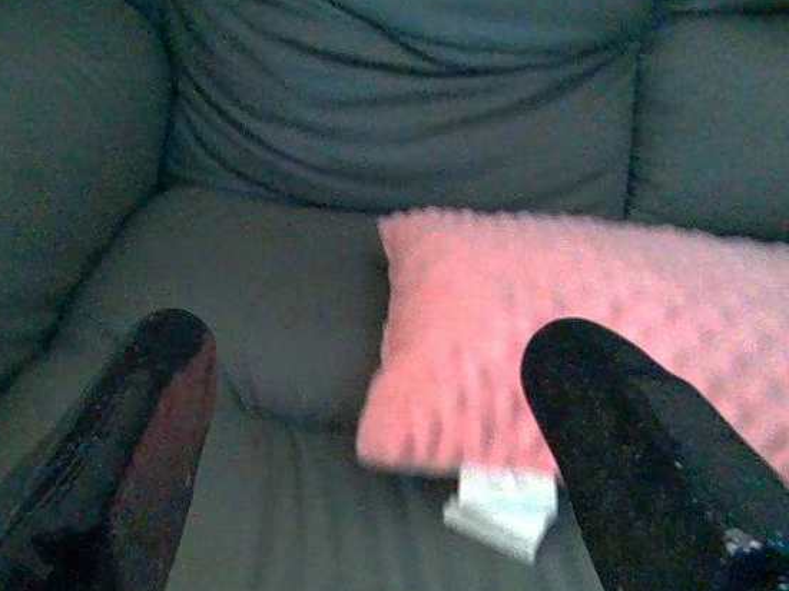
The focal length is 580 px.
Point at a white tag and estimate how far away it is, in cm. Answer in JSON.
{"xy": [499, 507], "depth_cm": 28.9}
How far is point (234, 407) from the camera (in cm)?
36.1
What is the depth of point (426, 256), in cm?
37.7
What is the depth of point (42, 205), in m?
0.36
